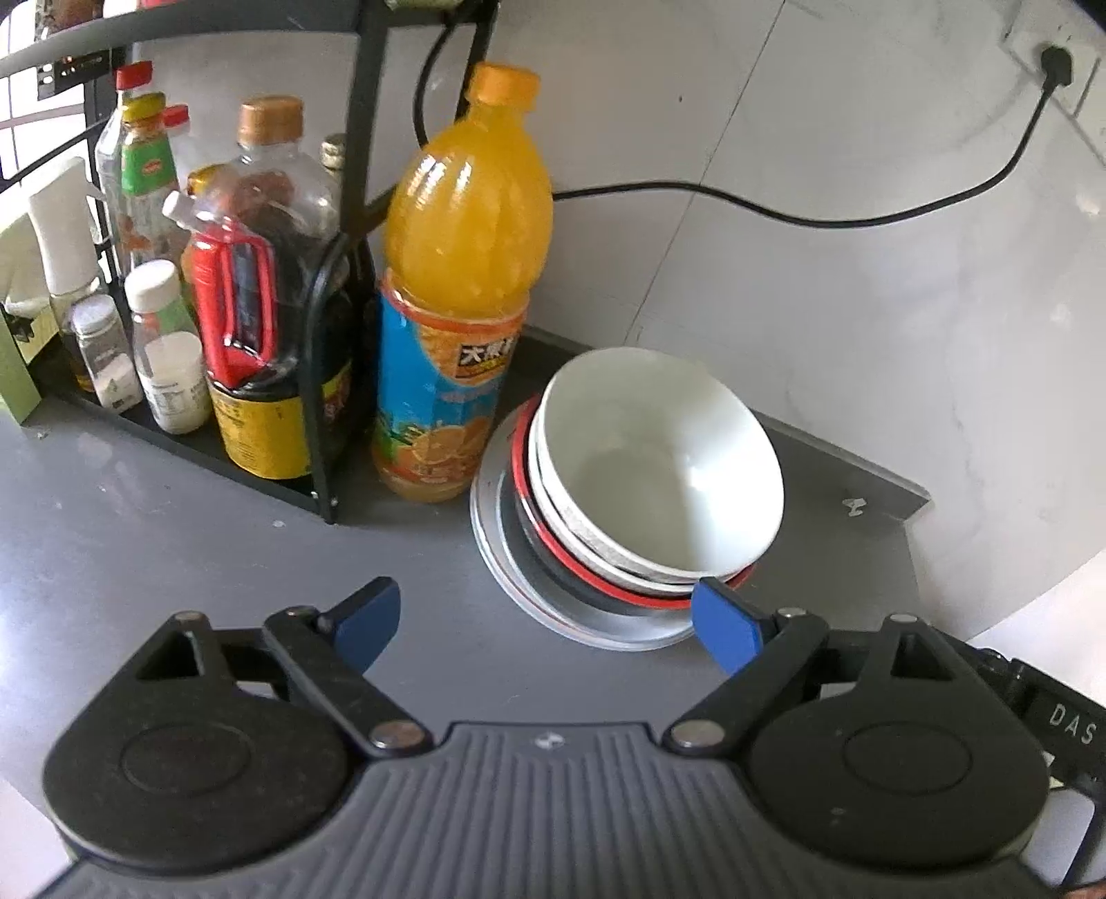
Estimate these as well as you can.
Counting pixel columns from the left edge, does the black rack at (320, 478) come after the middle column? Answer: no
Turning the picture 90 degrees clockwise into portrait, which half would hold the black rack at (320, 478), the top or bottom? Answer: top
